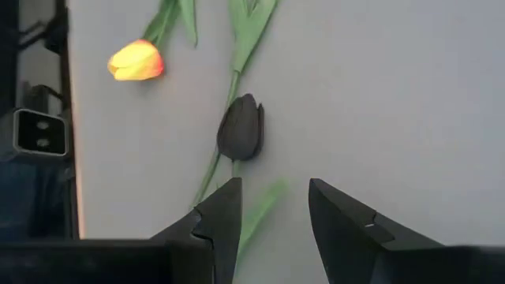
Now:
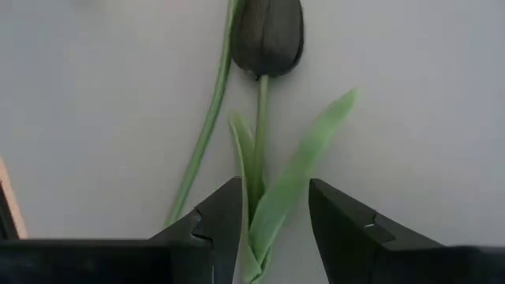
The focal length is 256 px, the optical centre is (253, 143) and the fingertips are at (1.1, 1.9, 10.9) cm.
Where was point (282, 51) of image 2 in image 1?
[243, 147]
